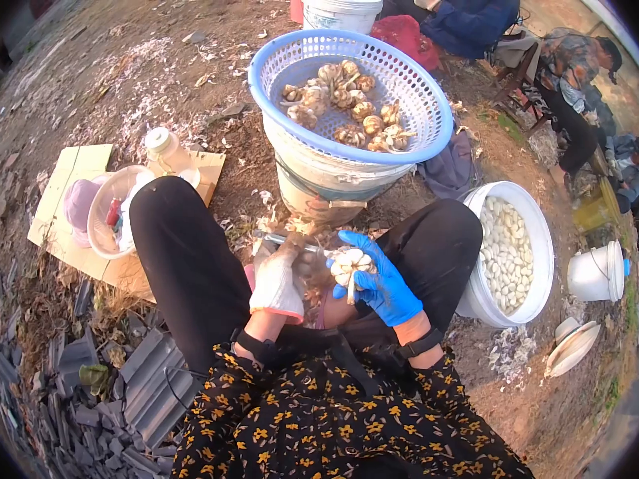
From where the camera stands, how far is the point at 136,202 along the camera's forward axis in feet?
0.84

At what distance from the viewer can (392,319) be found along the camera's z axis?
33.8cm

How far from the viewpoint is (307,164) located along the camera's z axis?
377mm

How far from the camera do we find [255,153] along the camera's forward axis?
2.485ft

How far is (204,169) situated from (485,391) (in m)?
1.35

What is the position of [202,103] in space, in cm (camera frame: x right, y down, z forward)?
(-45.1, -52.8, 76.0)

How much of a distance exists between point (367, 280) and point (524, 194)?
483 millimetres

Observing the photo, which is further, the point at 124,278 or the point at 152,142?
the point at 124,278

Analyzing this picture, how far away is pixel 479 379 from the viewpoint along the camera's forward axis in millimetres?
689

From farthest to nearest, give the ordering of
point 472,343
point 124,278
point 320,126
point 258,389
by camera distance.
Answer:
point 472,343
point 124,278
point 320,126
point 258,389

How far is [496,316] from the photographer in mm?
354

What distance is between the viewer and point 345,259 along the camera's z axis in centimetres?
34.5

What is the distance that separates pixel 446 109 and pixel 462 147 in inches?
22.73

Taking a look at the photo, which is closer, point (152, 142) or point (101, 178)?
point (152, 142)

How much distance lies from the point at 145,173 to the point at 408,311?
699mm

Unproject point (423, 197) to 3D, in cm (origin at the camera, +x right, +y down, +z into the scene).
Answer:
(36.3, -14.7, 79.2)

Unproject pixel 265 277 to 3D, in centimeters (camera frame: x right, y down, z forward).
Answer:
(-7.6, 5.2, 33.4)

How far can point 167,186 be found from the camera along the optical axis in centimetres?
27.4

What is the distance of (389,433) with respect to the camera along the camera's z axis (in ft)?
0.61

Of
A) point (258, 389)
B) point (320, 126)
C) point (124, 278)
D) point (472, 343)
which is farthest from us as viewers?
point (472, 343)

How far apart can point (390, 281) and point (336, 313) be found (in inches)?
11.06

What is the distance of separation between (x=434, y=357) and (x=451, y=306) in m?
0.09

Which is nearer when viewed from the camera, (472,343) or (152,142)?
(152,142)
